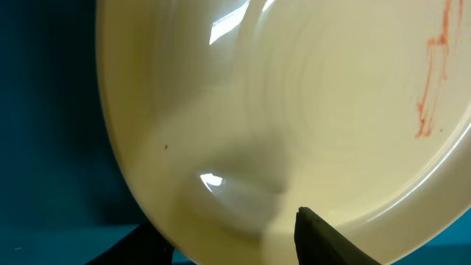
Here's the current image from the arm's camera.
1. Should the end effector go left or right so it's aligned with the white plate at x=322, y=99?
Right.
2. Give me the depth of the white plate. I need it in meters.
About 0.104 metres.
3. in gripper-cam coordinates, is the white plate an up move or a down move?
Up.
